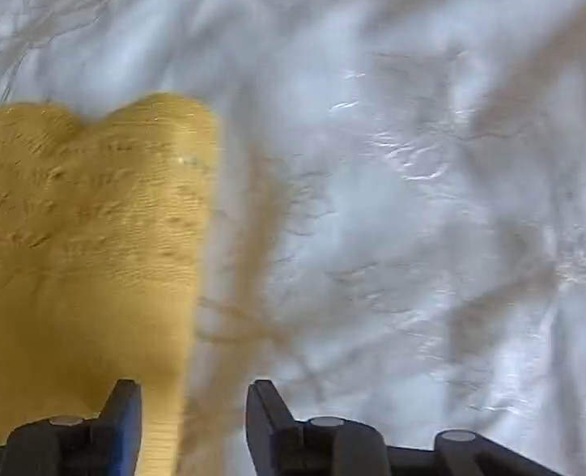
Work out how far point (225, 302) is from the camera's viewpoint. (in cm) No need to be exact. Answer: 20 cm
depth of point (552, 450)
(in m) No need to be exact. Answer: 0.16 m
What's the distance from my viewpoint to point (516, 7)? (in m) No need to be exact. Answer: 0.22 m
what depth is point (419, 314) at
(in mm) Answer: 186 mm
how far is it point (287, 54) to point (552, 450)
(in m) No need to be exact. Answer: 0.17 m
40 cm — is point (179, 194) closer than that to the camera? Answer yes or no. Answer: Yes
